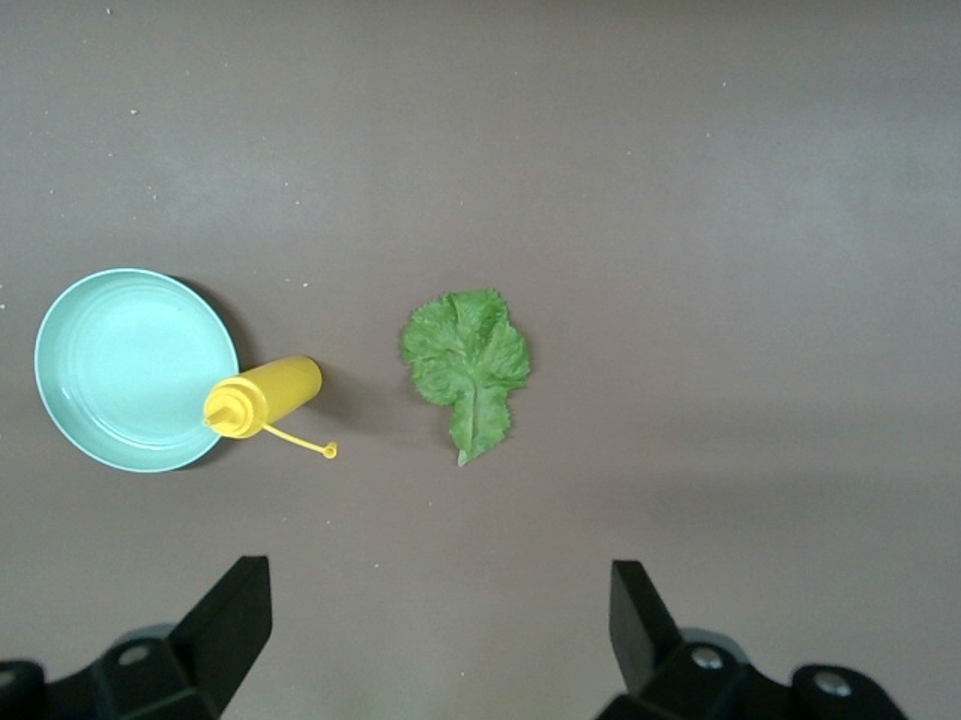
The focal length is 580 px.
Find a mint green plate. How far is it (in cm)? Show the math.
Pixel: (131, 356)
Edge pixels: (106, 463), (159, 275)
Size in the image = √((159 − 106)² + (463 − 275)²) = 195 px
Physical size ≈ 19.5 cm
Depth = focal length × physical size ÷ size in the image = 580 × 19.5 ÷ 195 = 58.0 cm
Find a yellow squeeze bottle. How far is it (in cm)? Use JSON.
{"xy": [245, 404], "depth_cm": 42.4}
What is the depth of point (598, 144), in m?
0.53
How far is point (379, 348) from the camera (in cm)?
56.5
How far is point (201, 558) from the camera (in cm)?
60.4
